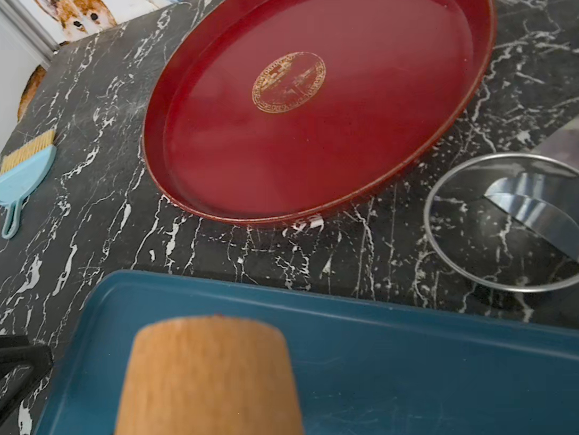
What is the true 3D distance from the surface at [505, 326] to the surface at [70, 63]?
A. 66 cm
B. 33 cm
=> A. 66 cm
Say whether the surface at [198, 62] is located less than 25 cm from the camera that shot this.
A. Yes
B. No
=> B. No
Range to the surface at [70, 63]?
A. 54 cm
B. 14 cm
C. 22 cm
D. 35 cm
=> A. 54 cm
Between the surface at [223, 303] and the surface at [198, 62], what's the distance?
A. 48 cm
B. 28 cm
=> B. 28 cm
Find the depth of the surface at [505, 326].
A. 31 cm
B. 21 cm
=> B. 21 cm
Which has the larger depth value, the surface at [256, 113] or the surface at [449, 217]?
A. the surface at [256, 113]
B. the surface at [449, 217]
=> A. the surface at [256, 113]
Where along the depth axis is the surface at [519, 119], counting from the camera?
A. 13 cm
B. 26 cm
=> B. 26 cm
